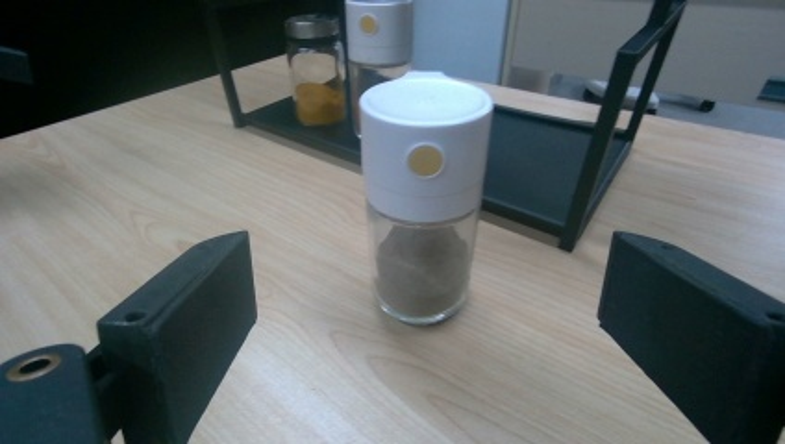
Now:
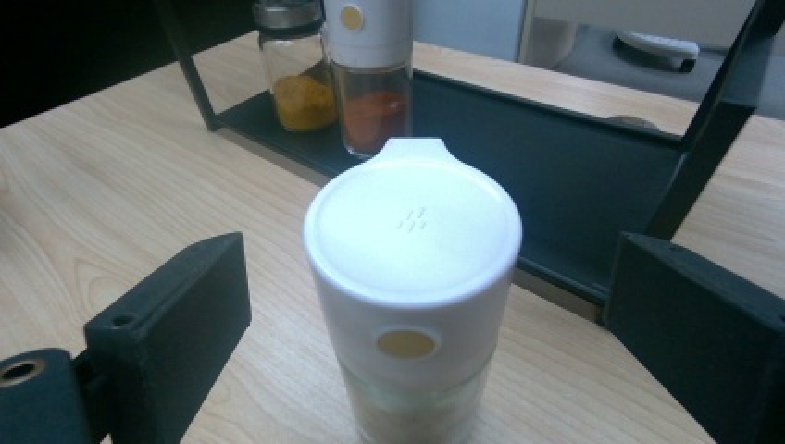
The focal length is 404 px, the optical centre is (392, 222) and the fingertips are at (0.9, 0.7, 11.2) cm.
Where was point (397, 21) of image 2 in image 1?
[402, 27]
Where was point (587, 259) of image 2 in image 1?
[550, 204]
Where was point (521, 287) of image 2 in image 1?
[499, 226]
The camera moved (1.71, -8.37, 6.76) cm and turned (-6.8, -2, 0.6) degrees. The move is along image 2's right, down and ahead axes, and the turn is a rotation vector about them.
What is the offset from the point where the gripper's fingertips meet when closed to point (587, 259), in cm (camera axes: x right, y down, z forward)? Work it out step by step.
In image 1: (550, 204)
Lens distortion: small
Corrected for the turn = (550, 204) rotated by (6.8, 2, -0.6) degrees = (568, 153)
Shift in y = 153 - 259 = -106 px
Pixels from centre = 153 - 222 = -69 px
Depth = (focal length × move down - pixels from centre × move ahead) / shift = (404 × (-8.37) - (-69) × 6.76) / (-106) = (-3381.48 - (-466.44)) / (-106) = -2915.04 / (-106) = 27.5 cm
Right of the camera ≈ 13.4 cm
Down from the camera ≈ 2.6 cm
From the fingertips = (right, down, depth) - fingertips = (13.4, 2.6, 27.5) - (0.9, 0.7, 11.2) = (12.5, 1.9, 16.3) cm
If I closed now, would that point be between the fingertips? no
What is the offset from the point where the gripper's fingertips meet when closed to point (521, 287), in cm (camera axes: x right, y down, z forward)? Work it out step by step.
In image 1: (499, 226)
Lens distortion: small
Corrected for the turn = (499, 226) rotated by (6.8, 2, -0.6) degrees = (515, 176)
Shift in y = 176 - 287 = -111 px
Pixels from centre = 176 - 222 = -46 px
Depth = (focal length × move down - pixels from centre × move ahead) / shift = (404 × (-8.37) - (-46) × 6.76) / (-111) = (-3381.48 - (-310.96)) / (-111) = -3070.52 / (-111) = 27.7 cm
Right of the camera = (x - centre x) × depth / focal length = (521 - 392) × 27.7 / 404 = 8.8 cm
Down from the camera = (y - centre y) × depth / focal length = (287 - 222) × 27.7 / 404 = 4.5 cm
From the fingertips = (right, down, depth) - fingertips = (8.8, 4.5, 27.7) - (0.9, 0.7, 11.2) = (7.9, 3.8, 16.5) cm
If I closed now, would that point be between the fingertips? no
